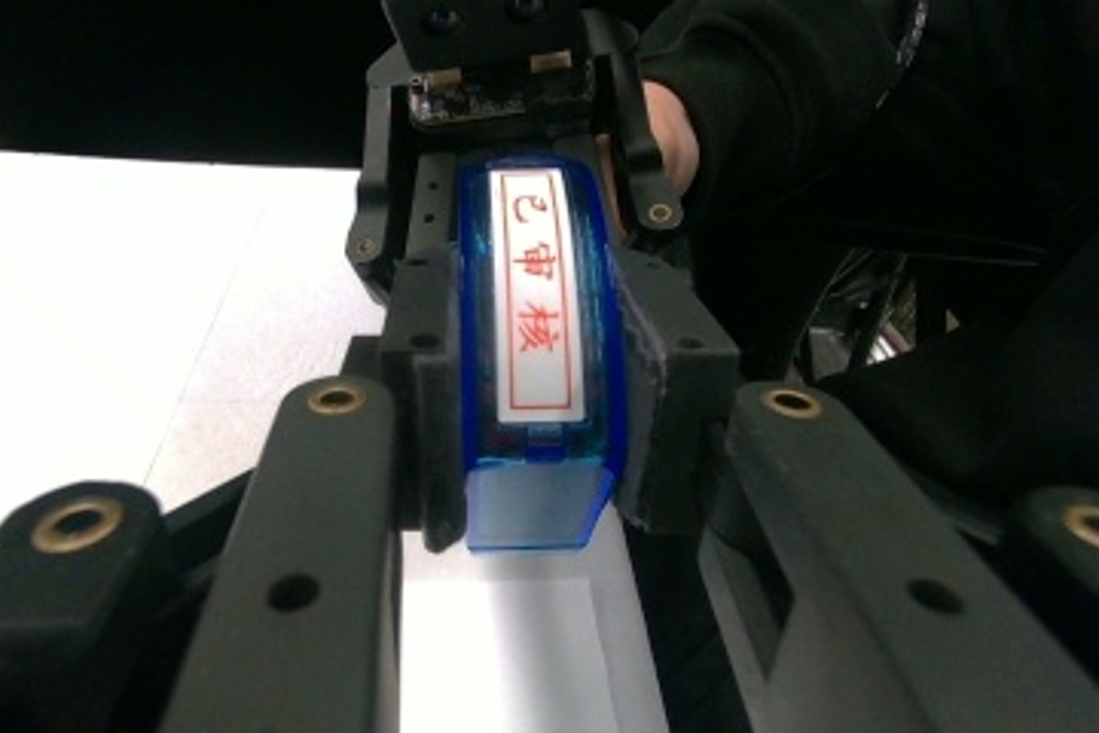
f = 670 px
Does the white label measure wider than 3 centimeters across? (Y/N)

N

